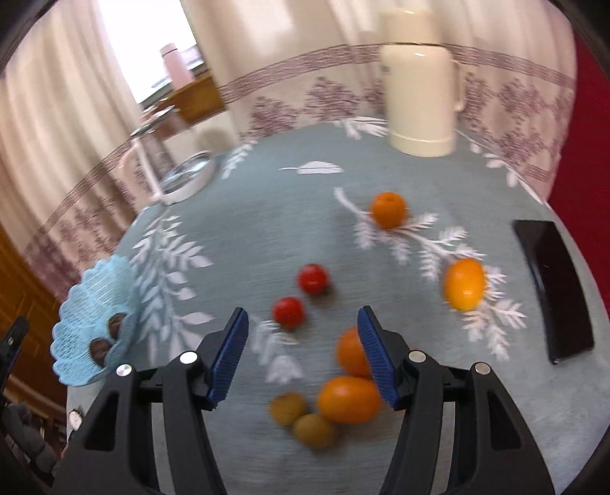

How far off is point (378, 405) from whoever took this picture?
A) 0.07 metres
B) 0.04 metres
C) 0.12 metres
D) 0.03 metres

C

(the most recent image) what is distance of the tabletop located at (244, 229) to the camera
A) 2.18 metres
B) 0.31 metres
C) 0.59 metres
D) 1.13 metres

B

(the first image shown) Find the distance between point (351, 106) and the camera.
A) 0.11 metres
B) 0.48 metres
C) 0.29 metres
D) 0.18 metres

B

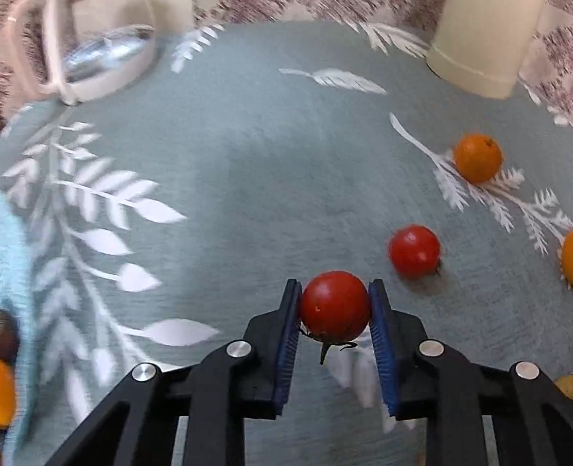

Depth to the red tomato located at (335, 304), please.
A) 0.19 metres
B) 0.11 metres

B

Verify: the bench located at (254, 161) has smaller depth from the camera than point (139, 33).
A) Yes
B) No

A

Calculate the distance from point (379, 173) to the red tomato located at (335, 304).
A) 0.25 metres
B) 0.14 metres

B

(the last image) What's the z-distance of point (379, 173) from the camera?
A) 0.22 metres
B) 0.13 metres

A

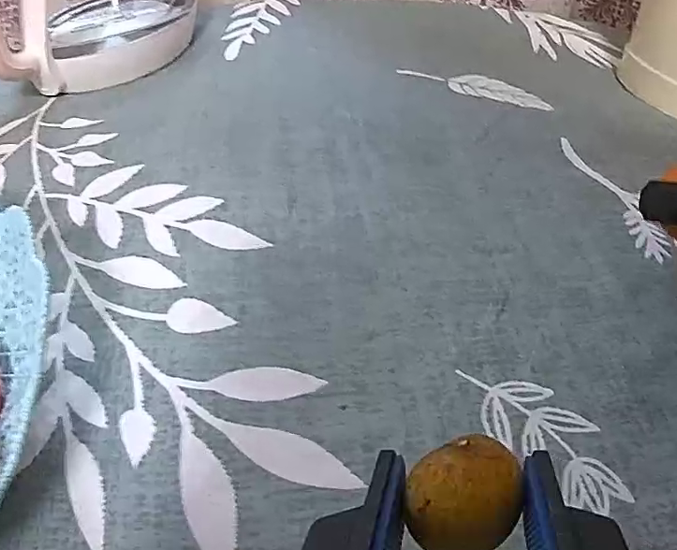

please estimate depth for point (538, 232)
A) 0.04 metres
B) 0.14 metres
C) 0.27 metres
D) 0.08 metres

C

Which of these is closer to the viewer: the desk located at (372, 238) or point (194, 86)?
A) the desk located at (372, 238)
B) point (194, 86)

A

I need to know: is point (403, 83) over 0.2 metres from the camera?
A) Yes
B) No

A

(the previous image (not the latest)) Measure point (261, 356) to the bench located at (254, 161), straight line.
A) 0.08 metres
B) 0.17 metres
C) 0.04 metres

B

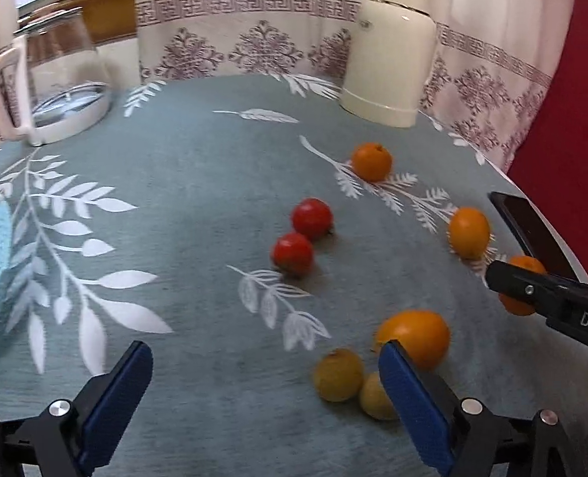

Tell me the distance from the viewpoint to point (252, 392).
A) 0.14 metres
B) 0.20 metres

A

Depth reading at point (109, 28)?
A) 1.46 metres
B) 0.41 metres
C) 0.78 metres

B

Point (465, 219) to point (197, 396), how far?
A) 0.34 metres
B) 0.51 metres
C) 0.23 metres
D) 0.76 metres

C

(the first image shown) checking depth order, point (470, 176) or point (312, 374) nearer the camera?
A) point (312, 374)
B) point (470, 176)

A

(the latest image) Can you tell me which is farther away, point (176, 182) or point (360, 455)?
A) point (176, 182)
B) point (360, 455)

A

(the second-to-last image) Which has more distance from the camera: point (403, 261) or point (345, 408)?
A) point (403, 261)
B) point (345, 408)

A

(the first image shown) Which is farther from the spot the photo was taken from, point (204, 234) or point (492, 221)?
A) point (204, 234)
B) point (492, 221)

A

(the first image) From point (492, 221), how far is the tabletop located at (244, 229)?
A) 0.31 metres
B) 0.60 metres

A

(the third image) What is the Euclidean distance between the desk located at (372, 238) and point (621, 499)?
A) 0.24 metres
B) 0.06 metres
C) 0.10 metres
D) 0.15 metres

D

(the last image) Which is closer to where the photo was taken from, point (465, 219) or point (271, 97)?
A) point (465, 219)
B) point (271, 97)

A

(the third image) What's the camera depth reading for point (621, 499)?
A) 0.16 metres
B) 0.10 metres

A

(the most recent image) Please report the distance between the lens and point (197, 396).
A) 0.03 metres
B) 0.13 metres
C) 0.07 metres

B

